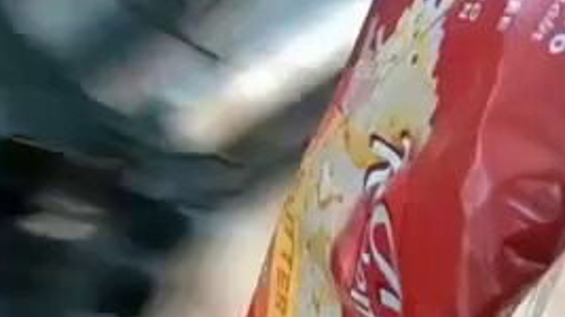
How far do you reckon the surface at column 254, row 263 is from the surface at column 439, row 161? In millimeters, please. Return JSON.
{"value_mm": 479}
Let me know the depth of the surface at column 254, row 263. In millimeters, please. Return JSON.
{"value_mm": 561}
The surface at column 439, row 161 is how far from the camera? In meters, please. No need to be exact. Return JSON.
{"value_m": 0.09}
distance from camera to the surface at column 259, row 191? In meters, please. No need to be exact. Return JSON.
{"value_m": 0.62}
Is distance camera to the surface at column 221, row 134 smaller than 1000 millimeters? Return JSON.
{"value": true}
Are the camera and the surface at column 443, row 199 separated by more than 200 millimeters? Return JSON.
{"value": false}
